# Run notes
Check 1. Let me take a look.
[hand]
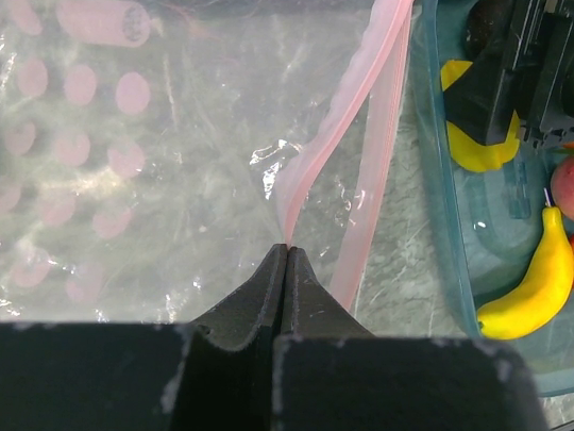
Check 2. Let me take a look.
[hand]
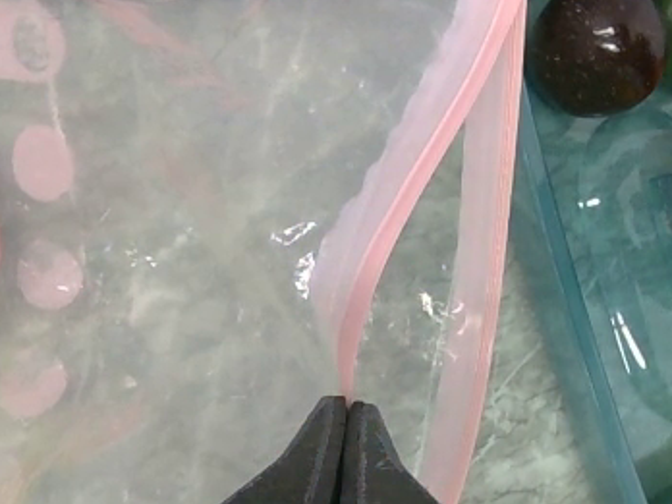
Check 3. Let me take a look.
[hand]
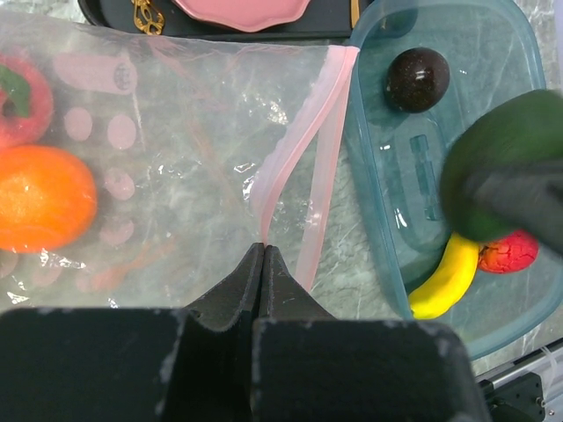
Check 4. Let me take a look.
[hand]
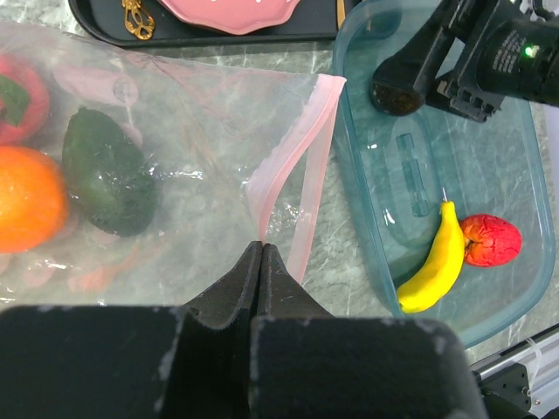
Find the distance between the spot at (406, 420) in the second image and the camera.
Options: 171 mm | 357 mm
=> 357 mm
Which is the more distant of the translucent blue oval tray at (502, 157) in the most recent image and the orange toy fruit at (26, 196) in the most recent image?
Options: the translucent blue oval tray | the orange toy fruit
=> the translucent blue oval tray
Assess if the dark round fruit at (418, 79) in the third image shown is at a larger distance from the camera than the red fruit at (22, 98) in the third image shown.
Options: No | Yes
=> Yes
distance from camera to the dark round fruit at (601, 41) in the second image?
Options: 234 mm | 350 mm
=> 350 mm
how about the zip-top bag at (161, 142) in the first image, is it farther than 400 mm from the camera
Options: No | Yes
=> No
